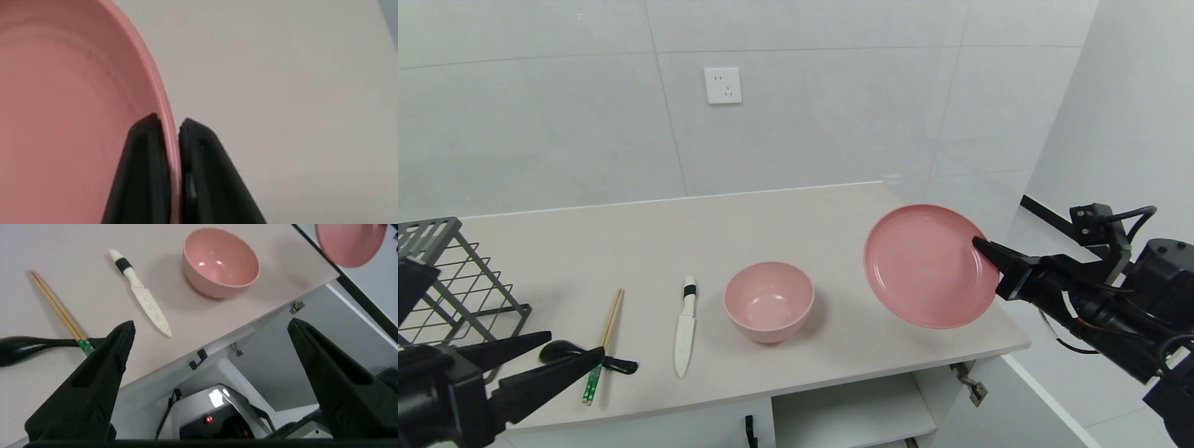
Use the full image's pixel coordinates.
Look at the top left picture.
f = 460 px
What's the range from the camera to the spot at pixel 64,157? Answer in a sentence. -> The spot at pixel 64,157 appears at a camera distance of 142 mm.
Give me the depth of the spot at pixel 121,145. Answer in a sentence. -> The spot at pixel 121,145 has a depth from the camera of 132 mm.
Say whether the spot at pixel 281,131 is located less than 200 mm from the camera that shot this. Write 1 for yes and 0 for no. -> 0
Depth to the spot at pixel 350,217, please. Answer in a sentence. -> The camera depth at the spot at pixel 350,217 is 292 mm.
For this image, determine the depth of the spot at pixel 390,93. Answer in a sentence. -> From the viewpoint of this photo, the spot at pixel 390,93 is 365 mm away.
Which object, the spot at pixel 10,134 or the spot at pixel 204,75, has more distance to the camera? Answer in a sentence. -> Between the spot at pixel 10,134 and the spot at pixel 204,75, the one lying at greater depth is the spot at pixel 204,75.
